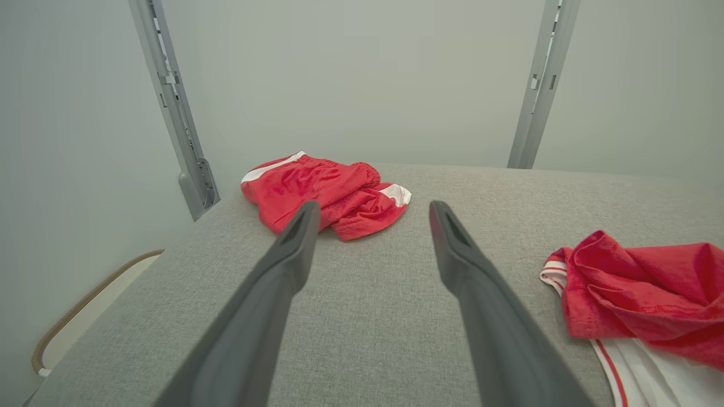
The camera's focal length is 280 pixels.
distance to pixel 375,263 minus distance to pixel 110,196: -275 mm
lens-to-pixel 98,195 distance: 540 mm
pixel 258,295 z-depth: 67 mm
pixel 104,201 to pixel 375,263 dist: 607 mm
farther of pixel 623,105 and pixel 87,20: pixel 623,105
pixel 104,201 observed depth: 551 mm
